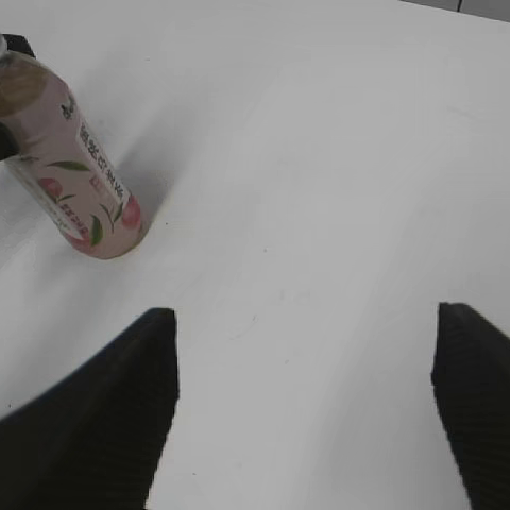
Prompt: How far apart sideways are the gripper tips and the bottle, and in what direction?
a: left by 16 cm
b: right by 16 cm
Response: a

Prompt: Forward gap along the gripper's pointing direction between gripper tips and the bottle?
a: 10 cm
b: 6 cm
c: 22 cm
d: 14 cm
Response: c

